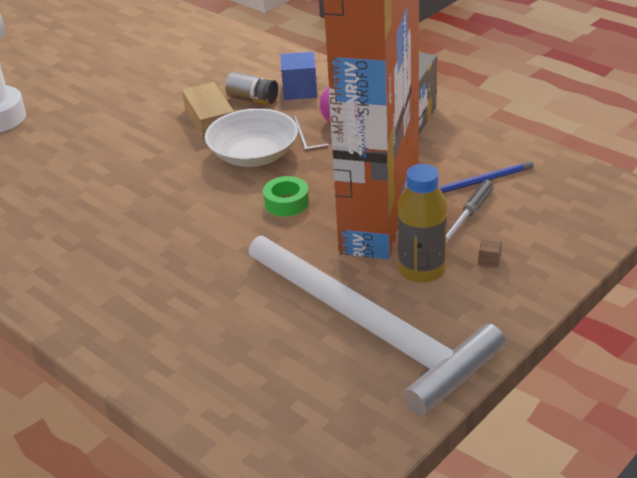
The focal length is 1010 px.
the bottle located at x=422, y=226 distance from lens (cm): 97
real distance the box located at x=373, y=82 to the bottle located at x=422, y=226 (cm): 15
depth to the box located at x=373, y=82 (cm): 92
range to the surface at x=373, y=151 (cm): 96
